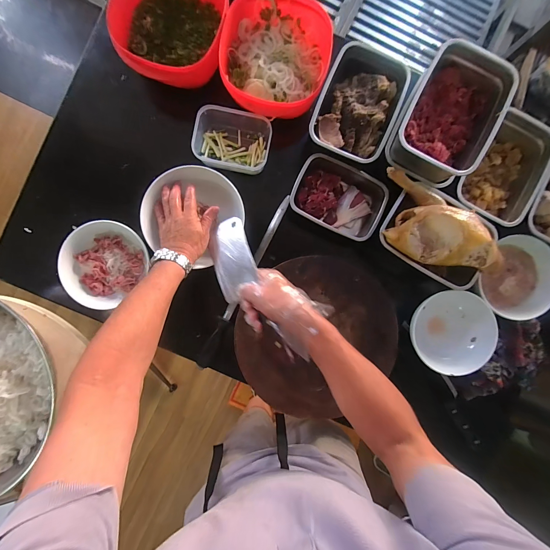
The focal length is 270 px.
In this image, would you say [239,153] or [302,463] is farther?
[239,153]

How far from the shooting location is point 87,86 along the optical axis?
0.569 m

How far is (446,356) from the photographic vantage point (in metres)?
0.567

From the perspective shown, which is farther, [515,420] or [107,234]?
[515,420]

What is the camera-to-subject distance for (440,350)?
0.577m

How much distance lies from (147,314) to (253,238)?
0.325 meters

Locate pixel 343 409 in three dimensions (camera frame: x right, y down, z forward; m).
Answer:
(0.103, 0.201, 0.411)

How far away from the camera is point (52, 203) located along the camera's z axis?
1.899ft

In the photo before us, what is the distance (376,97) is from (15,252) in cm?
79.9

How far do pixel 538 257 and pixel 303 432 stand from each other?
0.629 m

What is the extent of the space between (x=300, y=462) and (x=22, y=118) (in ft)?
5.765

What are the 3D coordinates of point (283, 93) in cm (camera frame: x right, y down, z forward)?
(1.8, -37.0, 56.1)

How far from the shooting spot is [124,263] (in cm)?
55.7

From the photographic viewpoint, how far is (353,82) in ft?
1.794

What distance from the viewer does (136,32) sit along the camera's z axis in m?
0.564

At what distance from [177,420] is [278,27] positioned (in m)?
1.426

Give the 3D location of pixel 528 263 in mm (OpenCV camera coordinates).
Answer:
(529, -24, 573)

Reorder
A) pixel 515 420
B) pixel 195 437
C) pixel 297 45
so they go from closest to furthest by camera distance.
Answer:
pixel 297 45
pixel 515 420
pixel 195 437

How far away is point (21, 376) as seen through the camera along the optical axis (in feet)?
1.535

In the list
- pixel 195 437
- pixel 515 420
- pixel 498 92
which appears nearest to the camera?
pixel 498 92

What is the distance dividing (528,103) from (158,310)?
1.810 meters

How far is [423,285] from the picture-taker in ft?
2.148

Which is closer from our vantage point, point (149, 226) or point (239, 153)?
point (149, 226)
